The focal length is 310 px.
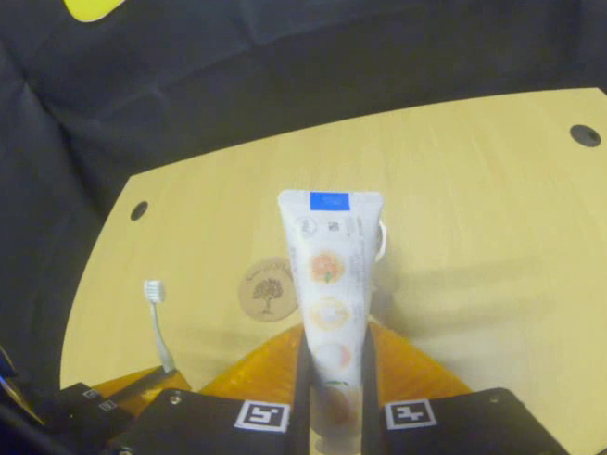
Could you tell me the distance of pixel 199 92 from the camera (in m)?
0.586

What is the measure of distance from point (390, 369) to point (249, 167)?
0.472 m

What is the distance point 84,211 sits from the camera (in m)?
0.929

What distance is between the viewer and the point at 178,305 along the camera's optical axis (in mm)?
377

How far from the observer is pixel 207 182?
53.4 centimetres

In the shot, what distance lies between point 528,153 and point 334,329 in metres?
0.390

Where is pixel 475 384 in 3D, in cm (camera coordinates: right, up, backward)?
(14.8, -16.0, -20.4)

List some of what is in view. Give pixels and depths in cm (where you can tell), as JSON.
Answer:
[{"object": "cup", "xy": [383, 239]}, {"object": "coaster", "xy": [265, 289], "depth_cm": 34.9}, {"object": "toothpaste tube", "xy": [331, 282], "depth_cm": 12.1}]

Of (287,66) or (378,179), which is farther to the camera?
(287,66)

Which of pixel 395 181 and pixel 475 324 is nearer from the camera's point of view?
pixel 475 324

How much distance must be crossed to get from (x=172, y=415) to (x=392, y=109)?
588 mm

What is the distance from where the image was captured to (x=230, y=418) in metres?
0.068

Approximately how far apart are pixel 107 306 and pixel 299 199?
478 millimetres

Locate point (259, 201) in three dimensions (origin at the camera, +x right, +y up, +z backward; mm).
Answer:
(-66, 44, -451)

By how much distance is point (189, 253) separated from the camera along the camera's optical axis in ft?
1.416

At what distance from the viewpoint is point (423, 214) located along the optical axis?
0.336m

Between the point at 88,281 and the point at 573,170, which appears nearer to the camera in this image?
the point at 573,170

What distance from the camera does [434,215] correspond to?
32.9cm
